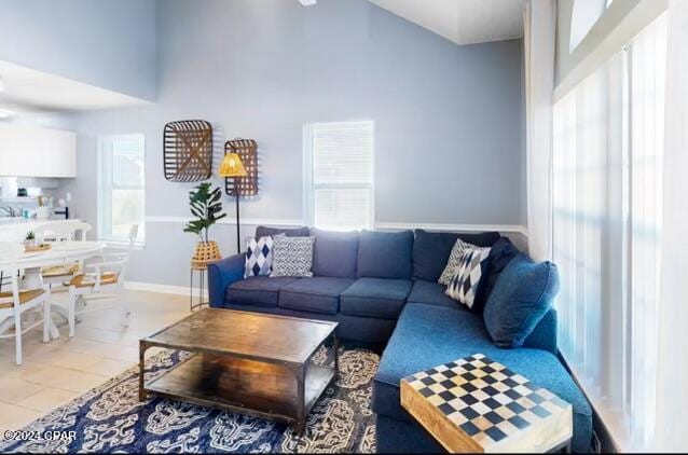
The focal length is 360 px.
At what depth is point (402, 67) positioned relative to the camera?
360 cm

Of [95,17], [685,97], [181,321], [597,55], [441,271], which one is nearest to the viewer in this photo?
[685,97]

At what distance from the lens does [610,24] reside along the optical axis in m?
1.32

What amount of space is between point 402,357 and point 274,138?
3.11m

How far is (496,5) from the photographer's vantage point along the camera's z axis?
261 cm

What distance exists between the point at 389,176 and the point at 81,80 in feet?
11.0

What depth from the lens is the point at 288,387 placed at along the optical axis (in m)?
1.99

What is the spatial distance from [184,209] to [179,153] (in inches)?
27.3

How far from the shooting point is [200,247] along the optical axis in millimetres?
3973

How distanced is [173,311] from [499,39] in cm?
421

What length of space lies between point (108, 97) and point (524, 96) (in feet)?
14.9

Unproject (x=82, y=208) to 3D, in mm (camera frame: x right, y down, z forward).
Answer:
(-3687, -266, 5098)

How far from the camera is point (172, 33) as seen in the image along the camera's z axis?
14.7 feet

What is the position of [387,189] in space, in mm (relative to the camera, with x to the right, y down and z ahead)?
(450, -394, 3725)

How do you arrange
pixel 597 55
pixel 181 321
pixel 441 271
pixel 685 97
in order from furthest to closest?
1. pixel 441 271
2. pixel 181 321
3. pixel 597 55
4. pixel 685 97

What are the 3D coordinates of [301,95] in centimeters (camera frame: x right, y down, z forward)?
(-47, -145, 396)

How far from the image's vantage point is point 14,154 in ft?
14.8

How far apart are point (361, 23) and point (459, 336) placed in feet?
10.6

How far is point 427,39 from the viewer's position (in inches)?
138

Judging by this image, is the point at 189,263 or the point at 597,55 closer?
the point at 597,55

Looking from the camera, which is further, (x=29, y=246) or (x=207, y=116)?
(x=207, y=116)

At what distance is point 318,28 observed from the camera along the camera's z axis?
3869mm

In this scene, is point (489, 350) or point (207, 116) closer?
point (489, 350)
